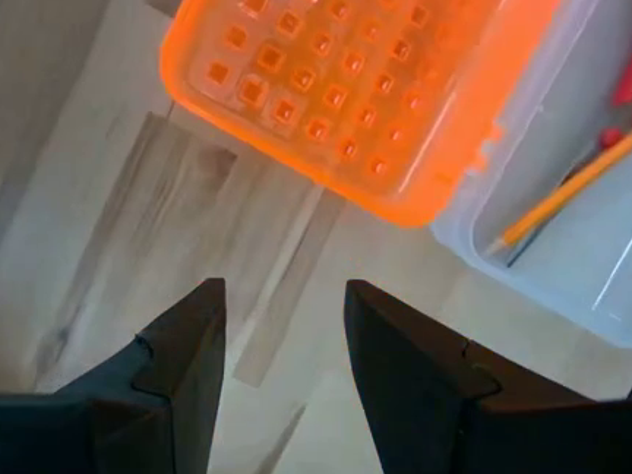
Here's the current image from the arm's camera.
1. Seen in this image, does the gripper lie right or left of the lid at [345, 56]?
Left
2. Versus the lid at [345, 56], is the pencil at [547, 208] further right or further left in the image?
Right
3. Should the gripper go down or up in the frame to narrow its gap to the lid at [345, 56]?
Up
